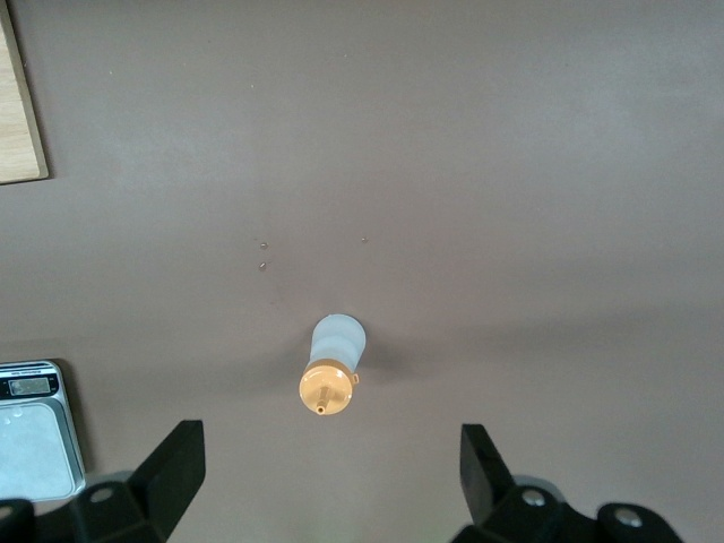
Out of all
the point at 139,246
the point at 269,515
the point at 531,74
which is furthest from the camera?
the point at 269,515

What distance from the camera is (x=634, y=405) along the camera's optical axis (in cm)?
59.5

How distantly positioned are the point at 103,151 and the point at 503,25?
20.26 inches

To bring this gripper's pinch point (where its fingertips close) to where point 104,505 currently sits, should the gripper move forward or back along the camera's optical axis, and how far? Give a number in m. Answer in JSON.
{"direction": "back", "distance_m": 0.062}

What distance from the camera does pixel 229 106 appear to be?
1.757 ft

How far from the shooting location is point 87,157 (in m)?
0.552

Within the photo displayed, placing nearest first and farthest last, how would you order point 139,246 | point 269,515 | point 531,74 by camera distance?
point 531,74, point 139,246, point 269,515

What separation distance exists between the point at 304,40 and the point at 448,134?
0.673 ft

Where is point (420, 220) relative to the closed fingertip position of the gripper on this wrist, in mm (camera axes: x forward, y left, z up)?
(391, -81, 127)

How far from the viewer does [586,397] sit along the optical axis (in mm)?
595

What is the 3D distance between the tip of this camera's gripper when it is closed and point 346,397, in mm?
278

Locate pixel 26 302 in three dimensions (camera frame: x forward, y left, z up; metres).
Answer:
(0.591, 0.461, -0.040)

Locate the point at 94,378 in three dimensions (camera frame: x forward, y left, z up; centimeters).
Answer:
(61.0, 38.0, -14.8)

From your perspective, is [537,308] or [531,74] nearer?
[531,74]

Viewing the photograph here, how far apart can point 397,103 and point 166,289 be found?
383 mm

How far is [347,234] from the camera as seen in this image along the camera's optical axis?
56.1 cm

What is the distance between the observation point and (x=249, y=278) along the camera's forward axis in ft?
1.890

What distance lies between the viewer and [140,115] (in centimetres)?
54.1

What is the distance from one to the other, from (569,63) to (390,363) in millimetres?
433

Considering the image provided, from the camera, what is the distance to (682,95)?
519mm

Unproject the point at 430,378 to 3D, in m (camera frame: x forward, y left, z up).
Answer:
(0.595, -0.089, -0.143)

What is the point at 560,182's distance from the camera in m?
0.542

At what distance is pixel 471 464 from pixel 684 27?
609mm

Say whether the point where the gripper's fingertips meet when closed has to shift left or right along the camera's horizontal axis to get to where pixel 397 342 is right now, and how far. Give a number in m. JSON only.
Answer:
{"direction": "right", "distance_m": 0.055}

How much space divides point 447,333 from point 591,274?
0.654 ft

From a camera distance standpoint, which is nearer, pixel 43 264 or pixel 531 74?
pixel 531 74

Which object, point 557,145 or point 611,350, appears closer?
point 557,145
